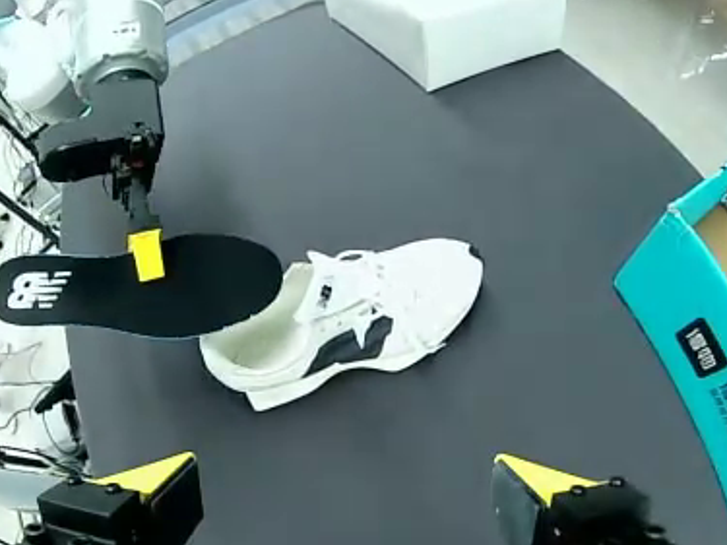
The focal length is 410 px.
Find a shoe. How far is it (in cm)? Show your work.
Pixel: (367, 313)
Endpoints: (201, 357), (484, 272)
Span in pixels = sqrt((484 - 201)^2 + (357 - 272)^2) = 295 px
Real span: about 28.4 cm
Distance from the camera = focal length * real span / span in pixels = 410 * 28.4 / 295 = 39.5 cm
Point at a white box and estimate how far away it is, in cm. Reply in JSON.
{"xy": [444, 0], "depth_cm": 44.2}
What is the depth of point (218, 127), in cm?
62.1
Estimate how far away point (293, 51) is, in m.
0.674
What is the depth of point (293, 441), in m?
0.410
